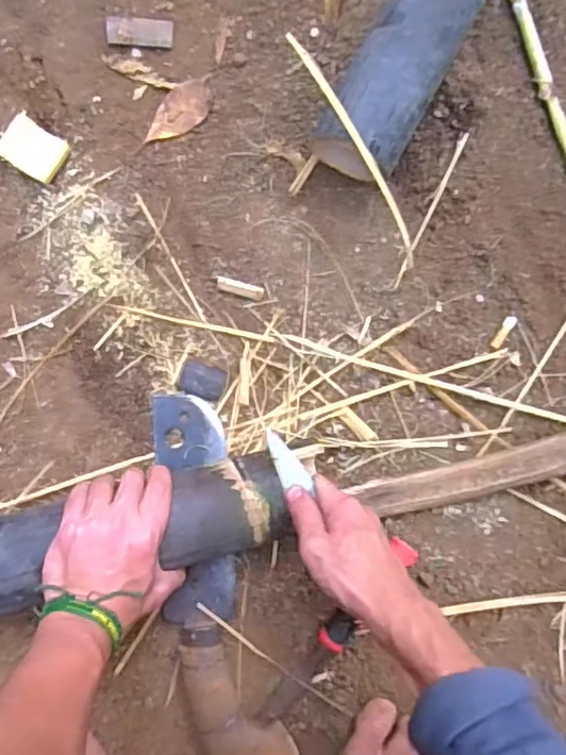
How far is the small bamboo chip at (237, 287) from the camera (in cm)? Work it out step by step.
Opposite edges: (215, 282), (265, 296)
Actual span ≈ 5.1 cm
Span in pixels = √((265 − 215)² + (296 − 282)²) = 52 px
Focal length ≈ 630 px
Depth = focal length × actual span ÷ span in pixels = 630 × 5.1 ÷ 52 = 61.8 cm
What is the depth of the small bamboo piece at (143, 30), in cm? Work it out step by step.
Opposite edges: (105, 30), (173, 35)
Actual span ≈ 6.8 cm
Span in pixels = √((173 − 105)² + (35 − 30)²) = 68 px
Depth = focal length × actual span ÷ span in pixels = 630 × 6.8 ÷ 68 = 63.0 cm
